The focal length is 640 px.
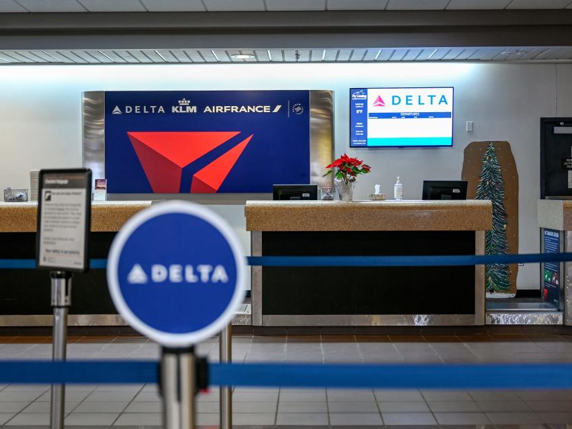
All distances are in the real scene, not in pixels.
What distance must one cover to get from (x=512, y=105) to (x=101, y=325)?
18.2 feet

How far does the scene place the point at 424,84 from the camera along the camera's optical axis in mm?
7833

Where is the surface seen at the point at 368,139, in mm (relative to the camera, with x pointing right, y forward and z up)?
(1022, 7839, 919)

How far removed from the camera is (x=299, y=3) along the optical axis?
20.1 feet

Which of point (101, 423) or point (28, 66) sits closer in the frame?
point (101, 423)

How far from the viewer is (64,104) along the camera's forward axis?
26.4 feet

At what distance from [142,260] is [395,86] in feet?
23.0

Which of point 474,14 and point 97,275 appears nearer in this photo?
point 97,275

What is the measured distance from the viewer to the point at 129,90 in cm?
785

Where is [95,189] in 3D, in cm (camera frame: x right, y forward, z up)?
(-183, 613, 24)

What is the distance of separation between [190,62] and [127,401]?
4.83 meters

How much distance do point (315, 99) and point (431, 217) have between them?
2.94 meters

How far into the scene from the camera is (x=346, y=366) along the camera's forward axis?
4.36 feet

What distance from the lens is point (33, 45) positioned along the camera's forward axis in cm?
669

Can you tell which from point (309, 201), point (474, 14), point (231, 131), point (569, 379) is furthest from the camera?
point (231, 131)

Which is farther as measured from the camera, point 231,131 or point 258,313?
point 231,131

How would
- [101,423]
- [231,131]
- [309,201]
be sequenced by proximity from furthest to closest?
[231,131] > [309,201] > [101,423]

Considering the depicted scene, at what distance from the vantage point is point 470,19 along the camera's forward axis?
6.42m

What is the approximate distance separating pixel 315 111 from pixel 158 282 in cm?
672

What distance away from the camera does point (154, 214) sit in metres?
1.23

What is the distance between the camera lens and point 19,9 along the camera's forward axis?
6.35 meters

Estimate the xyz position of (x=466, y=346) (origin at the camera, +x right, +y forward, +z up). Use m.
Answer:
(1.43, 5.02, -1.05)

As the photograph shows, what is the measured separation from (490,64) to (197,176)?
3.88m
